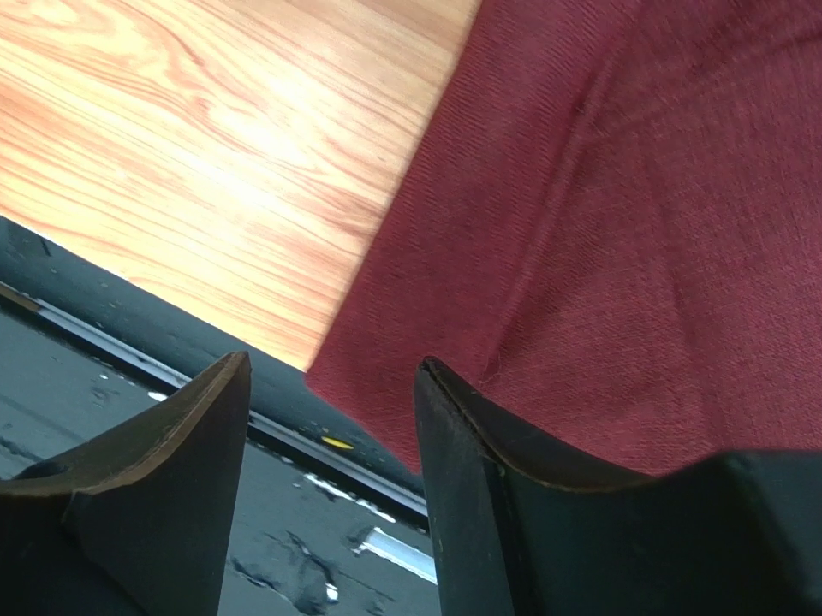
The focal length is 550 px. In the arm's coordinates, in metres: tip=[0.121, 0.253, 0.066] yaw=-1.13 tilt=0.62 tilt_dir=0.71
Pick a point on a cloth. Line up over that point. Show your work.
Cloth: pixel (625, 259)
Going straight down, the gripper lands at: (360, 311)
Error right in the picture ≈ 0.086 m
Error up in the picture ≈ 0.021 m
Picture right, in the arm's axes = (cos(yaw), sin(yaw)) = (cos(-1.13), sin(-1.13)) = (0.427, -0.904)
Picture up, in the arm's axes = (-sin(yaw), cos(yaw)) = (0.904, 0.427)
Move = error right × picture right + error up × picture up = 0.086 × (0.427, -0.904) + 0.021 × (0.904, 0.427) = (0.056, -0.069) m
New position = tip + move = (0.121, 0.253) + (0.056, -0.069) = (0.177, 0.184) m
Length of the move = √(0.056² + (-0.069)²) = 0.089 m
Lined up to begin with (within 0.02 m)? 0.089 ≥ 0.02, so no
